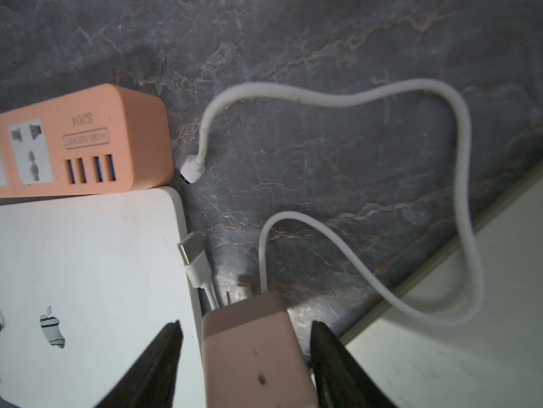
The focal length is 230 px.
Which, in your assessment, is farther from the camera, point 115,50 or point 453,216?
point 115,50

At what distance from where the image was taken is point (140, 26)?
0.395 feet

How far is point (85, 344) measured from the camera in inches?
6.59

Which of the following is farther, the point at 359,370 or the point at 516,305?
the point at 516,305

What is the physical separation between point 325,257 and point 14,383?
356 mm

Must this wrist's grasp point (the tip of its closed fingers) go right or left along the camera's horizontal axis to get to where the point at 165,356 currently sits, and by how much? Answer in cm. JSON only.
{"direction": "left", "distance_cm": 2.5}

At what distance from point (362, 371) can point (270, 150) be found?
89 mm

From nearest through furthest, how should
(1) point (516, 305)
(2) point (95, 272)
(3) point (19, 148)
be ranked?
(1) point (516, 305)
(3) point (19, 148)
(2) point (95, 272)

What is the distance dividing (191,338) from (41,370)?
0.194 meters

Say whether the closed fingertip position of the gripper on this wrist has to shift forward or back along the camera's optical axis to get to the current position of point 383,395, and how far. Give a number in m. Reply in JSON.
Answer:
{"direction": "back", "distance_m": 0.031}

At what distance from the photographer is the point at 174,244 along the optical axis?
0.417 feet

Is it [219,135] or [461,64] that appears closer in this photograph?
[461,64]

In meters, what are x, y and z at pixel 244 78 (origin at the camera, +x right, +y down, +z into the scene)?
(-0.014, -0.058, 0.113)

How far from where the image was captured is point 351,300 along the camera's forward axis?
121 millimetres

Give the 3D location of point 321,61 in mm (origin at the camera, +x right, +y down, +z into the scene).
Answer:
(21, -58, 104)

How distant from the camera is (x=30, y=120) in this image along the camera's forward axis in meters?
0.115

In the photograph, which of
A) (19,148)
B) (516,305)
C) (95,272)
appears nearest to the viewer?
(516,305)

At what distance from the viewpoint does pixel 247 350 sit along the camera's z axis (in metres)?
0.092

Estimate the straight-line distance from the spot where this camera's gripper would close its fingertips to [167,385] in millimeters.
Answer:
33

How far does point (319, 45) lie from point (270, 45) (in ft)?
0.074

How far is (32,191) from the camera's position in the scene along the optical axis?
12.7cm

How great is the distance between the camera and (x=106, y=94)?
9.9 cm

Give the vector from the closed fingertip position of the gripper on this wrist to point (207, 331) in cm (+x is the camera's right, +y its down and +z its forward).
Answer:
(-1.9, 0.4, 0.6)

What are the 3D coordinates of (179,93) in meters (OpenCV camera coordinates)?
(-0.052, -0.058, 0.122)

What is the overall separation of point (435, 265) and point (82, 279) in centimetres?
21.4

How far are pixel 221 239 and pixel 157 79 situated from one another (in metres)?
0.094

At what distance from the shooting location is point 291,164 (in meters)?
0.115
